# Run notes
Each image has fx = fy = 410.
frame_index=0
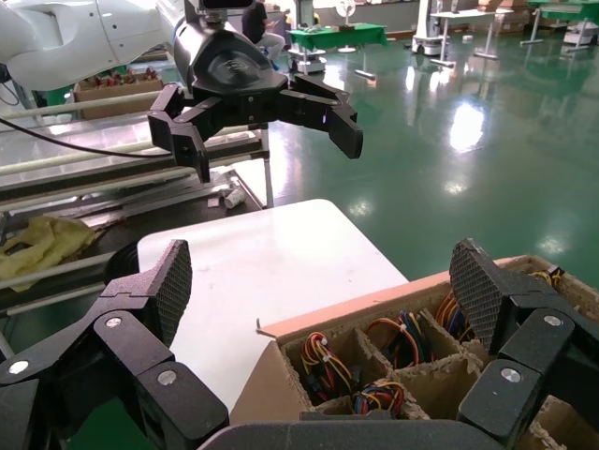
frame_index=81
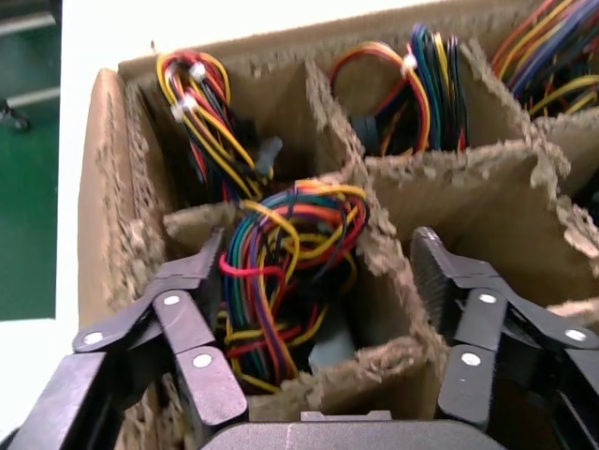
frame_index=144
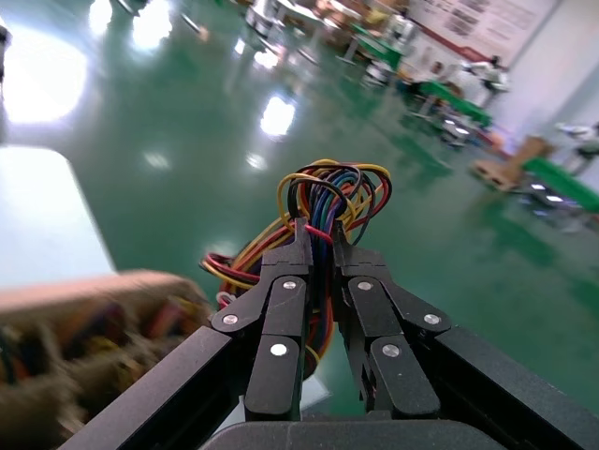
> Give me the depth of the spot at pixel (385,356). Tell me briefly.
I'd estimate 8.7 cm.
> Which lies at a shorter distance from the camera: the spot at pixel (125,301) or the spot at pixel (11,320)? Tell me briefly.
The spot at pixel (11,320) is nearer.
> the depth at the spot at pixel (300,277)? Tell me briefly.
Depth: 11.9 cm.
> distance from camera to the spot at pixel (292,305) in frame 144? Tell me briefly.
I'd say 10.4 cm.
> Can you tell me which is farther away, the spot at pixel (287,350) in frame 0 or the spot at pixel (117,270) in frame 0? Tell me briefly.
The spot at pixel (117,270) in frame 0 lies farther out.
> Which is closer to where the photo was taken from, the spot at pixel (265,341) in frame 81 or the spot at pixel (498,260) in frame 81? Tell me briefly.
The spot at pixel (265,341) in frame 81 sits closer.
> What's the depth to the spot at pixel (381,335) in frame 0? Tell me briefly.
Somewhere near 49.8 cm.
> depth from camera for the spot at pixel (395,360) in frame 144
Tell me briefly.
Maybe 8.5 cm.
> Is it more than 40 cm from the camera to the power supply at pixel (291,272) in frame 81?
Nope.
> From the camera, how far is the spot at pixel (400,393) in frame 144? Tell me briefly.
7.7 cm or so.
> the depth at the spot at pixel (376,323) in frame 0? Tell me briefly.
It's 48.5 cm away.
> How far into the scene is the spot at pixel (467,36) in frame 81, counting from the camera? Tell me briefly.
Roughly 23.7 cm.
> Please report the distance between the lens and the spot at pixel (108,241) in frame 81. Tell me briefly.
I'd estimate 14.1 cm.
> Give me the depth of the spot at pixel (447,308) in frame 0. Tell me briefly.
51.1 cm from the camera.
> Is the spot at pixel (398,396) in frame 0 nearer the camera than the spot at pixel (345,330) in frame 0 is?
Yep.
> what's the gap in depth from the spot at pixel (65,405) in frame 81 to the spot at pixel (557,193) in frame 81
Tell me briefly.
12.5 cm, approximately.
